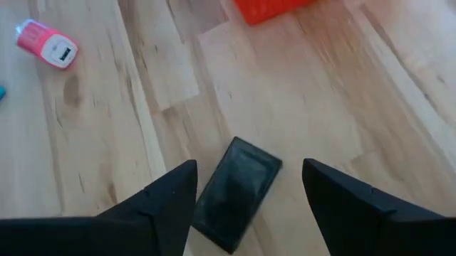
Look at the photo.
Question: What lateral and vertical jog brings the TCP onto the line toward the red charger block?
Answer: Right: 0.4 inches / up: 3.1 inches

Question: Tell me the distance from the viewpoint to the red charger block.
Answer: 6.8 inches

